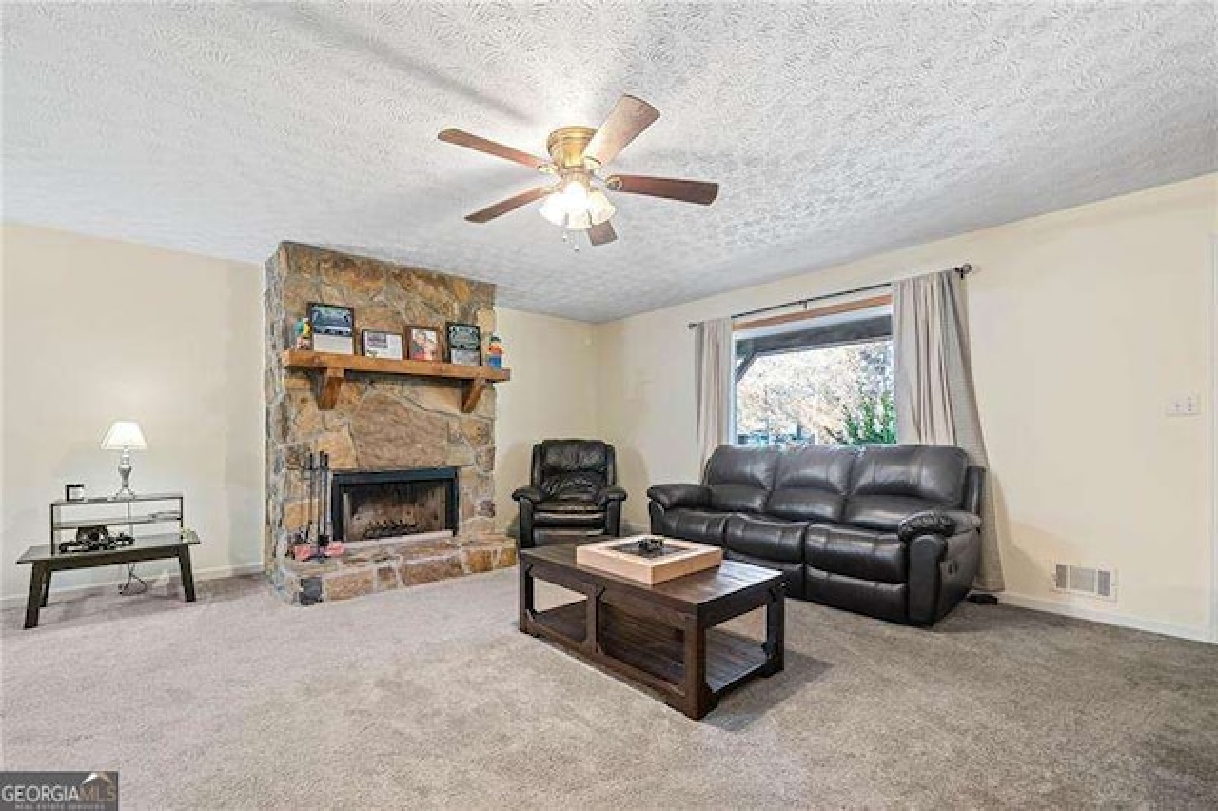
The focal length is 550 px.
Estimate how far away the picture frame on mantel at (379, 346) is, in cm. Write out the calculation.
Edges: (361, 342), (403, 346)
Actual span ≈ 34.2 cm
Apparent span = √((403 − 361)² + (346 − 342)²) = 42 px
Distance from the camera = focal length × actual span / apparent span = 550 × 34.2 / 42 = 447.9 cm
